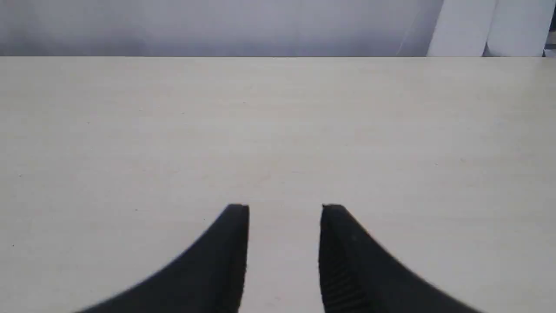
Q1. Between the surface at 197,261 and the surface at 99,175, how much farther out is the latter?
A1. About 32.0 cm.

Q2. ok so the surface at 478,103 and the surface at 296,51, which one is further away from the camera in this shot
A2. The surface at 296,51 is farther.

Q3. What's the z-distance of the surface at 40,268 from the camera?
A3. 30.5 cm.

Q4. How far is the surface at 99,175 to the surface at 296,51?
A4. Around 42.1 cm, point to point.

Q5. Give an estimate of the distance between the surface at 28,293 and the surface at 478,103.
A5. roughly 55.7 cm

Q6. Estimate how far from the lens the surface at 446,198 is.
A6. Its depth is about 38.1 cm.

